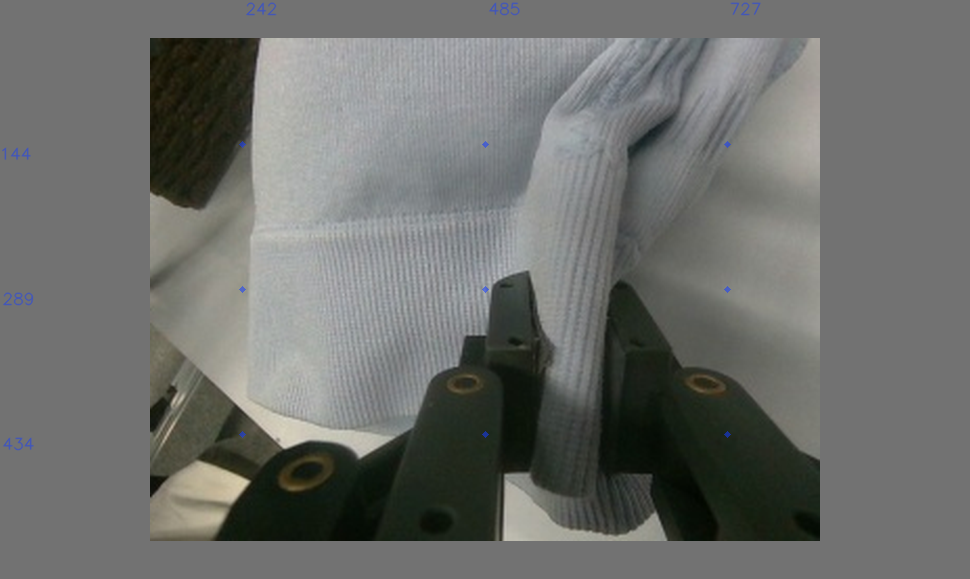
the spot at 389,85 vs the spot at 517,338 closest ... spot at 517,338
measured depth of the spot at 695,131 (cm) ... 9
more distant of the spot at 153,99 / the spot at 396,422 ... spot at 153,99
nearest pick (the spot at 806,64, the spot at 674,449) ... spot at 674,449
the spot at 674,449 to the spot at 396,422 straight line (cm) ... 8
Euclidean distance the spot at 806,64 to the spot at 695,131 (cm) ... 11
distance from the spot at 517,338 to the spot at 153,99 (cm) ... 30
